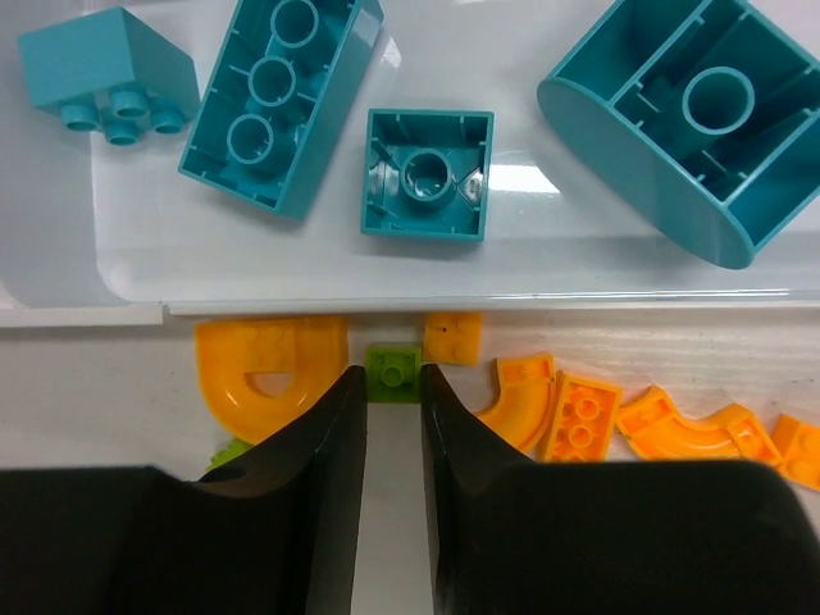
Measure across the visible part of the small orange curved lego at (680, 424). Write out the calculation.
True span ≈ 3.8 cm
Edges: (617, 421), (762, 428)
Span in pixels = sqrt((762 - 617)^2 + (428 - 421)^2) = 145 px
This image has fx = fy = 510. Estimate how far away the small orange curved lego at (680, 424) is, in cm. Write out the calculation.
Depth = focal length * true span / span in pixels = 510 * 3.8 / 145 = 13.4 cm
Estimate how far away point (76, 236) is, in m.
0.159
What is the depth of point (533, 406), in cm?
14.7
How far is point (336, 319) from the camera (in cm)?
15.5
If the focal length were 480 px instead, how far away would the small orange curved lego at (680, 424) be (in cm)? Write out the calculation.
Depth = focal length * true span / span in pixels = 480 * 3.8 / 145 = 12.6 cm
